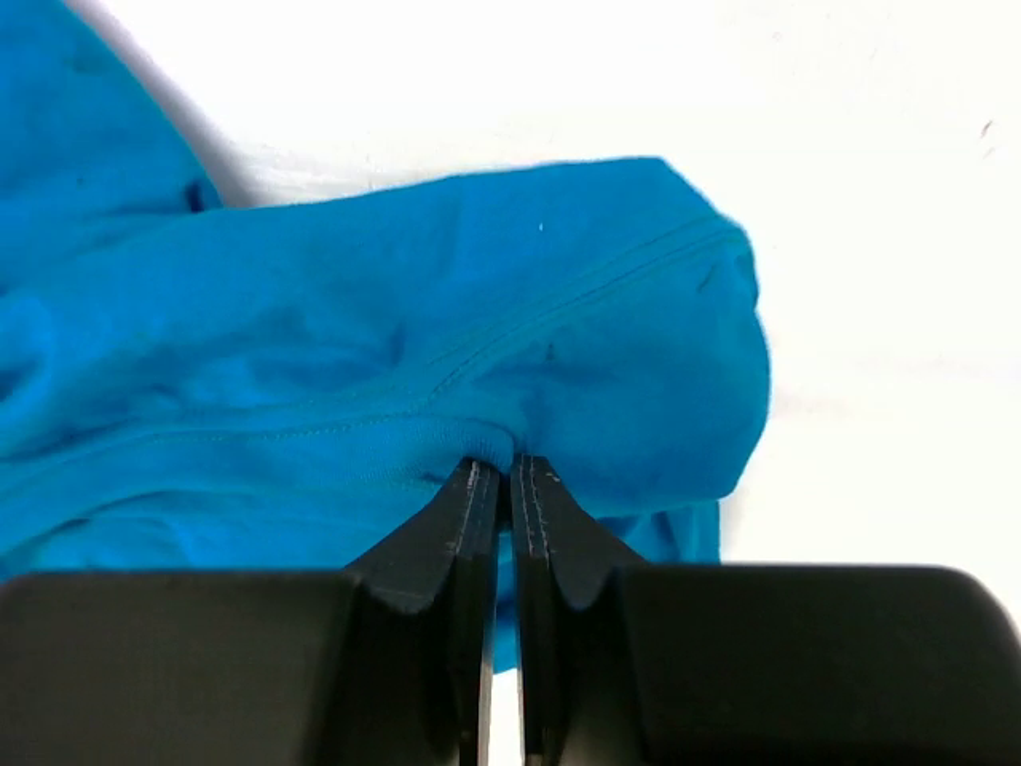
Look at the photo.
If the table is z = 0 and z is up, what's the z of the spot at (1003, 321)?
0.000 m
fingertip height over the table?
0.089 m
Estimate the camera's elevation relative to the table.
0.227 m
